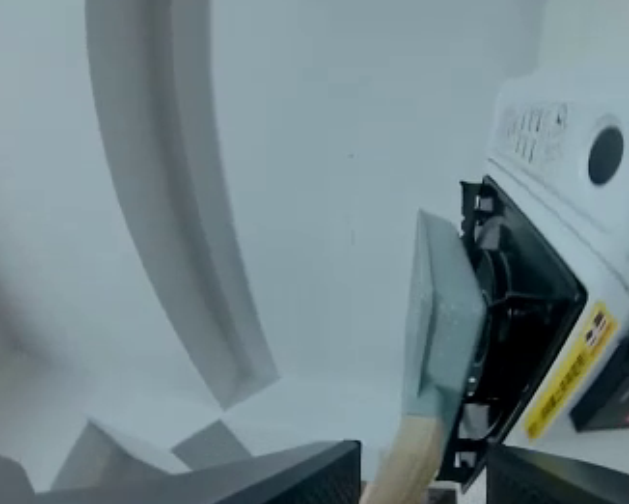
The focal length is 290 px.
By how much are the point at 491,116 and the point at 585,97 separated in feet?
1.392

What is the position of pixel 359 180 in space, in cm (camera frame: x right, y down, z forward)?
(8.4, -14.2, 58.0)

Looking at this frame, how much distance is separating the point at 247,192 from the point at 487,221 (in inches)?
21.35

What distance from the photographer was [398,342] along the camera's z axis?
0.763m

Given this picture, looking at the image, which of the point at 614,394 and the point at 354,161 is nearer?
the point at 614,394

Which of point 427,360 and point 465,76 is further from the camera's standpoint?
point 465,76

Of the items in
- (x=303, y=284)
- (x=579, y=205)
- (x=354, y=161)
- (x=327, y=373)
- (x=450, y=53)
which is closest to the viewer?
(x=579, y=205)

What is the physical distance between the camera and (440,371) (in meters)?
0.140

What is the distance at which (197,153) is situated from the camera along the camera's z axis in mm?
668

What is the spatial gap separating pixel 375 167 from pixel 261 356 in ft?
2.365

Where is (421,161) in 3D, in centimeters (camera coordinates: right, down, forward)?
(18.9, -17.6, 51.9)

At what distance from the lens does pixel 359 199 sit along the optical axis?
0.599 metres

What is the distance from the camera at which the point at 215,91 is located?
23.13 inches

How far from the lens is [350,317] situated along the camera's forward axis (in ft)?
2.523

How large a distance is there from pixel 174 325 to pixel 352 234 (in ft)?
1.652

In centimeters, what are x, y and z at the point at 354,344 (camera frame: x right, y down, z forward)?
(10.5, 26.7, 81.8)

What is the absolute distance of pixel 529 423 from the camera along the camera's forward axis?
0.101 m

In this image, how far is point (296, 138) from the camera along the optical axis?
0.582 meters

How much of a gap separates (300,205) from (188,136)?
292 mm

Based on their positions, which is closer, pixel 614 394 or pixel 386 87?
pixel 614 394

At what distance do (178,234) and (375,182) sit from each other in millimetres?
503

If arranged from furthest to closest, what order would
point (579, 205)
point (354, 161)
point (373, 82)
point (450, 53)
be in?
point (354, 161) → point (373, 82) → point (450, 53) → point (579, 205)

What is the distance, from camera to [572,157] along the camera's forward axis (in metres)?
0.097
